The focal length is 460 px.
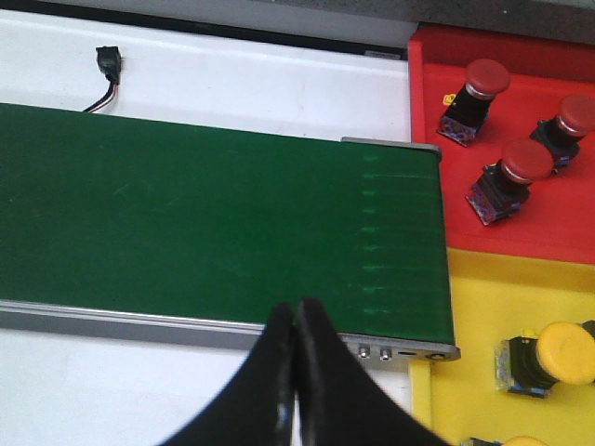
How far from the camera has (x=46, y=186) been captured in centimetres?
31.6

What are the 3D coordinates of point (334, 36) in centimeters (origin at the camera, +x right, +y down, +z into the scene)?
(4.3, -19.0, 49.7)

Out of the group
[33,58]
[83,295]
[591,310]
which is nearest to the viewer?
[83,295]

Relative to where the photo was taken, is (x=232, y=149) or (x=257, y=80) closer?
(x=232, y=149)

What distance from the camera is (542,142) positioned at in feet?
1.32

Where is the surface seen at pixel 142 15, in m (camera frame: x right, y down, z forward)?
(-0.164, -0.213, 0.500)

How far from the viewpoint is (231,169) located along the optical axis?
0.33 metres

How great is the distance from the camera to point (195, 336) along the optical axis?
1.009 ft

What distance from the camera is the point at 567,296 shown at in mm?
375

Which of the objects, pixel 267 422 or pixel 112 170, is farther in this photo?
pixel 112 170

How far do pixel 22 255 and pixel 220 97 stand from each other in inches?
9.43

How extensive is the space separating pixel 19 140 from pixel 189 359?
19.9 cm

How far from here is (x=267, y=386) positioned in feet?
0.25

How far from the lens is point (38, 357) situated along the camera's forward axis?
329 millimetres

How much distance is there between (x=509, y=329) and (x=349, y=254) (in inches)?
6.01

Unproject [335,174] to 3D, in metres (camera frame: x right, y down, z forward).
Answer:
(0.030, -0.028, 0.338)

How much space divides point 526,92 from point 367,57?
0.559 feet

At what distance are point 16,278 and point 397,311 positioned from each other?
0.24 metres

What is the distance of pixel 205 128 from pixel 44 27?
273mm

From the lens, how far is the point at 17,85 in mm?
446

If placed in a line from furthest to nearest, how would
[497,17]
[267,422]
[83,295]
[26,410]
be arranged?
[497,17], [26,410], [83,295], [267,422]

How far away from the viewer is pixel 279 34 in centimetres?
50.3

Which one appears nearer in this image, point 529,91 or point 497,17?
point 497,17
